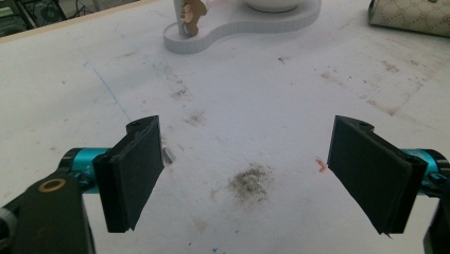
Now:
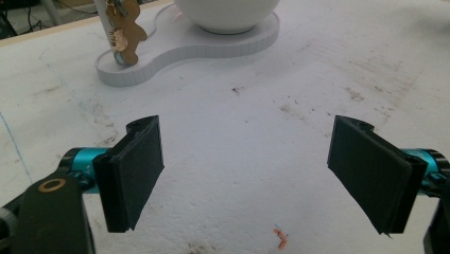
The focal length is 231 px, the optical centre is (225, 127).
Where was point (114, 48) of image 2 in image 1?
[182, 19]
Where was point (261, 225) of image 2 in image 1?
[305, 156]
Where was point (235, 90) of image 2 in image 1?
[280, 59]
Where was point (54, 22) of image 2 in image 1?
[97, 7]
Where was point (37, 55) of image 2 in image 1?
[112, 28]
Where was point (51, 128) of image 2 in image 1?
[134, 82]
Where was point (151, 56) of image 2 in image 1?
[208, 29]
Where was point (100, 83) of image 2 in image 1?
[166, 50]
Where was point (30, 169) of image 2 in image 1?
[125, 109]
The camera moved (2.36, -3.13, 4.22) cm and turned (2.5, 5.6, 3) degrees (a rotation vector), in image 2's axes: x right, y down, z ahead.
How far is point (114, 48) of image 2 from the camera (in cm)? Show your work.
Same point in image 1: (182, 19)
Lens distortion: small
With the camera's turn undone = (182, 19) rotated by (-2.5, -5.6, -3) degrees = (154, 32)
Parallax in x = 154 - 114 = 40 px
Pixels from centre = 154 - 225 = -71 px
Depth = (focal length · move right - pixels from centre · move ahead) / parallax = (231 · 2.36 - (-71) · 4.22) / 40 = (545.16 - (-299.62)) / 40 = 844.78 / 40 = 21.1 cm
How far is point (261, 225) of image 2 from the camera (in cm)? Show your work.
Same point in image 1: (305, 156)
Lens distortion: small
With the camera's turn undone = (305, 156) rotated by (-2.5, -5.6, -3) degrees = (282, 162)
Parallax in y = 162 - 225 = -63 px
Pixels from centre = 162 - 127 = 35 px
Depth = (focal length · move down - pixels from centre · move ahead) / parallax = (231 · (-3.13) - 35 · 4.22) / (-63) = (-723.03 - 147.7) / (-63) = -870.73 / (-63) = 13.8 cm
